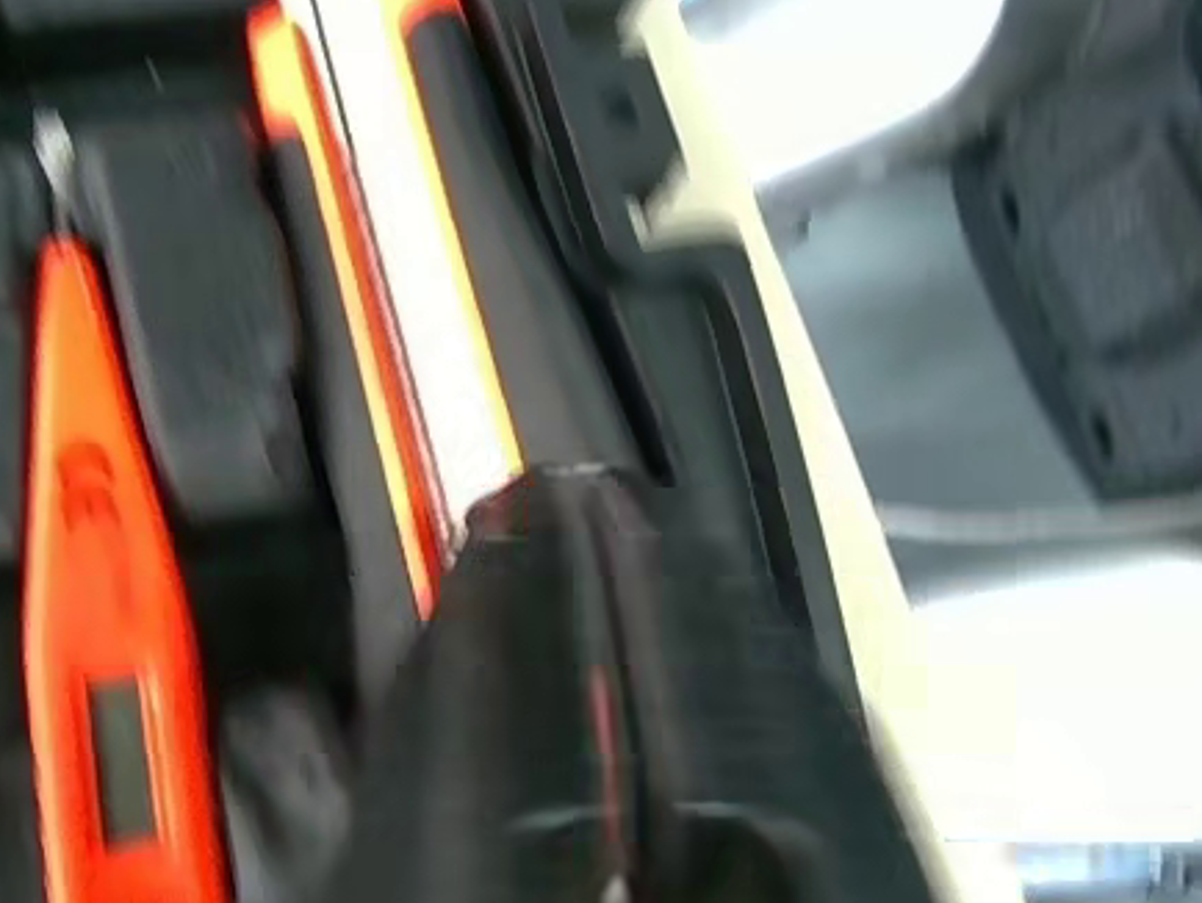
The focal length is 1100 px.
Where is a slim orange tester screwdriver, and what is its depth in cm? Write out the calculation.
Position in the image: (112, 663)
Endpoints: (27, 615), (184, 600)
Size in pixels = sqrt((184 - 27)^2 + (615 - 600)^2) = 158 px
True size ≈ 1.6 cm
Depth = focal length * true size / size in pixels = 1100 * 1.6 / 158 = 11.1 cm
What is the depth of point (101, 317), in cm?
12.8
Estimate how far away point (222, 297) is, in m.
0.127
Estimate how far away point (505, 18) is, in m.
0.146
